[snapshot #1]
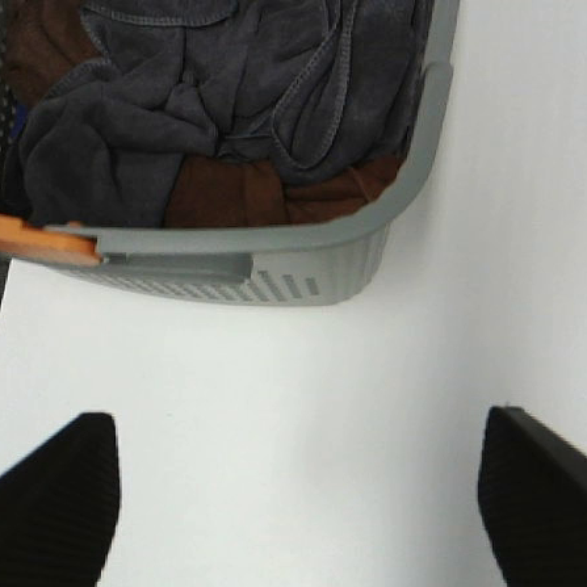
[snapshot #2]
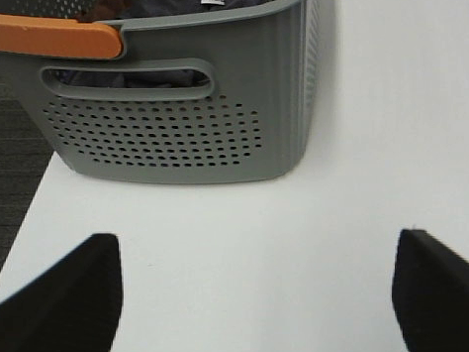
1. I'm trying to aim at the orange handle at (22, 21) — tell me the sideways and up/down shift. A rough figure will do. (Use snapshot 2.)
The lateral and vertical move bringing the gripper in line with the orange handle at (22, 21) is 141mm left and 32mm up.
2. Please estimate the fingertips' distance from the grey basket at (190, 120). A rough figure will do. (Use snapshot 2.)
Measured at the fingertips, my distance to the grey basket at (190, 120) is 256mm.
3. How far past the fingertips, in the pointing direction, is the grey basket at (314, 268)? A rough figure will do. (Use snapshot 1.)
Looking down the gripper's axis, the fingertips are behind the grey basket at (314, 268) by 168mm.
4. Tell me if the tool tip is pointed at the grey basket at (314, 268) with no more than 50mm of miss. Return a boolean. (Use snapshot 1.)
true
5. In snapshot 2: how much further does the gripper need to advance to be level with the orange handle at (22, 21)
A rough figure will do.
Depth-wise, along the approach, the orange handle at (22, 21) lies in front of the fingers by 209mm.
